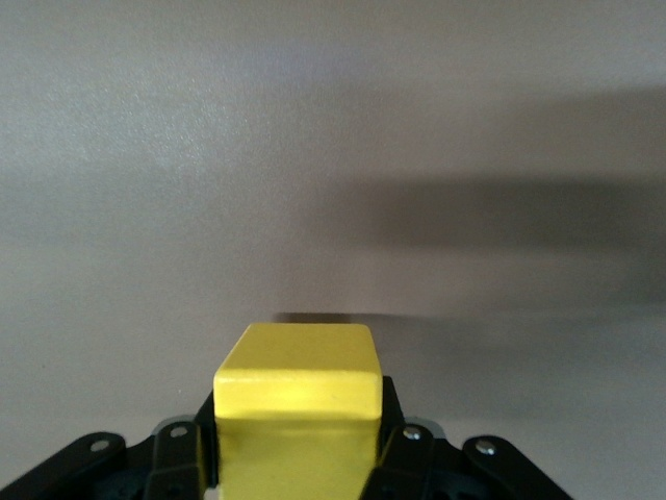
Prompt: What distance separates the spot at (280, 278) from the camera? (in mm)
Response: 181 millimeters.

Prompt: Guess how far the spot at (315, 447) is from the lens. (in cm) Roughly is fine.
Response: 12 centimeters.

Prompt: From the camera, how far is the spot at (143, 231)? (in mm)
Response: 177 millimeters.

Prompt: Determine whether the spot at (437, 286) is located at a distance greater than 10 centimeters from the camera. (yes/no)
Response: Yes.

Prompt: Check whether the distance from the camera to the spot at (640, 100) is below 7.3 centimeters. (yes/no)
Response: No.

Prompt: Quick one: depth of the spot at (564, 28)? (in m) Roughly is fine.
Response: 0.16 meters.

